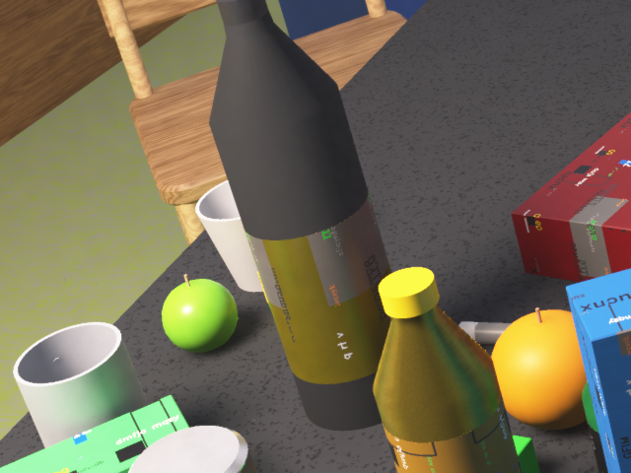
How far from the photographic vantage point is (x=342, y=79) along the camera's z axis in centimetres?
208.6

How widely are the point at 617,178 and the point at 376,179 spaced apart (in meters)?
0.308

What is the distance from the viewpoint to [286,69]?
0.940 metres

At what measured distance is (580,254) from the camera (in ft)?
3.654

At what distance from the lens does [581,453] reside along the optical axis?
0.944 m

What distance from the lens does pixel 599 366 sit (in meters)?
0.706

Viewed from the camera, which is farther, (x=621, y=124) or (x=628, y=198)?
(x=621, y=124)

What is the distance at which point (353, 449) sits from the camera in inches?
40.04

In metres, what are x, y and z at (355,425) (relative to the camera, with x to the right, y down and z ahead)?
(0.028, 0.131, 1.035)

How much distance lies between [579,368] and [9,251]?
2.274 m

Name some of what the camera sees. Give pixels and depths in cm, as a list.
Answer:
- bottle (303, 214): 96.2 cm

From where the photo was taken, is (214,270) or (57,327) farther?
(57,327)

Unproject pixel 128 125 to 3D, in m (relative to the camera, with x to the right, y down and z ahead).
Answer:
(-0.444, -0.263, 3.536)

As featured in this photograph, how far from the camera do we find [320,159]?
3.124 ft

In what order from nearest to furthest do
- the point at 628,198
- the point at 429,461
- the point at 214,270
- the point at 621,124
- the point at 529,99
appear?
the point at 429,461, the point at 628,198, the point at 621,124, the point at 214,270, the point at 529,99

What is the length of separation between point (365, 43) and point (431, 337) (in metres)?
1.447

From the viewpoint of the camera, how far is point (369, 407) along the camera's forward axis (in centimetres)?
102.9

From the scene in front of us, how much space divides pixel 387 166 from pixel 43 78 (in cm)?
249.3
